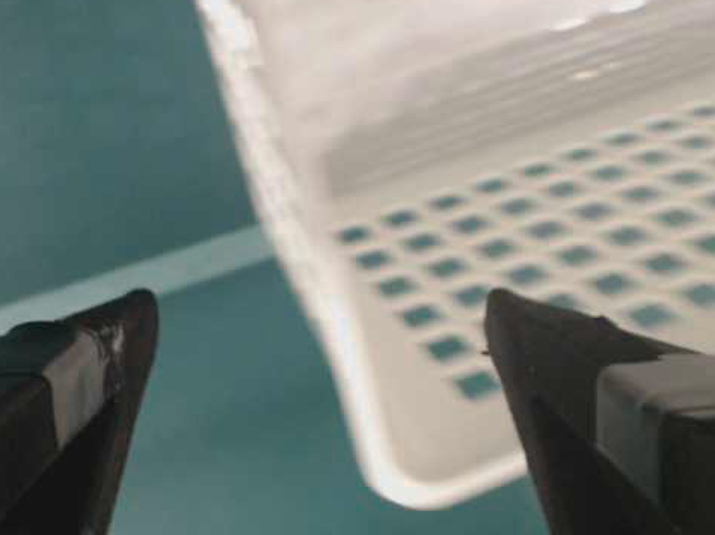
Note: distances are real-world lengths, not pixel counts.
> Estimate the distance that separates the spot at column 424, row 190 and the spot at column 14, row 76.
12.7 cm
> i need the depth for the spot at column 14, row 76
25.8 cm
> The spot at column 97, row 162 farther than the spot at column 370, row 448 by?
7.8 cm
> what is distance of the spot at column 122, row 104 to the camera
27.2 cm
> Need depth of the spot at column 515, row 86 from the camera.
31.3 cm
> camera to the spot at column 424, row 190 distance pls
30.5 cm
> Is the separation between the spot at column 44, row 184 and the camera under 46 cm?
Yes
